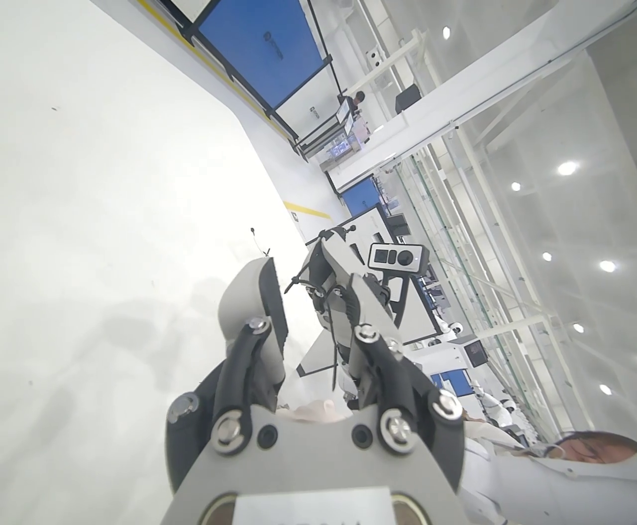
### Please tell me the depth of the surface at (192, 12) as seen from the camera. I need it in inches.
54.9

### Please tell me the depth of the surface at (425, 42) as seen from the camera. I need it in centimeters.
313.5

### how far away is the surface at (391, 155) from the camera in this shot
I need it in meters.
2.927

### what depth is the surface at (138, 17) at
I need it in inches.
44.5

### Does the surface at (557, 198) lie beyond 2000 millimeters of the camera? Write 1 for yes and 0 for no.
1

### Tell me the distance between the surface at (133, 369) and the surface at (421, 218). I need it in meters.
4.530

